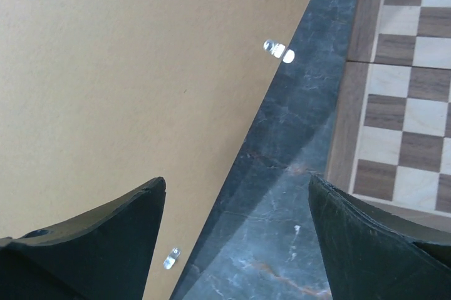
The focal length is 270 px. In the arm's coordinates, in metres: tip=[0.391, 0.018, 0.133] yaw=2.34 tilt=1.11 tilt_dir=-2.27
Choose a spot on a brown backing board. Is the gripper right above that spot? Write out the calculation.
Brown backing board: pixel (127, 64)
Where the gripper would land: (263, 194)
Error right in the picture ≈ -0.088 m
Error up in the picture ≈ 0.093 m
Picture right, in the arm's axes = (cos(yaw), sin(yaw)) = (cos(2.34), sin(2.34)) = (-0.696, 0.718)
Picture up, in the arm's axes = (-sin(yaw), cos(yaw)) = (-0.718, -0.696)
Move = error right * picture right + error up * picture up = -0.088 * (-0.696, 0.718) + 0.093 * (-0.718, -0.696) = (-0.006, -0.128) m
New position = tip + move = (0.391, 0.018) + (-0.006, -0.128) = (0.385, -0.110) m
Distance to move = sqrt((-0.006)^2 + (-0.128)^2) = 0.128 m
Lined up (within 0.02 m)? 0.128 >= 0.02, so no
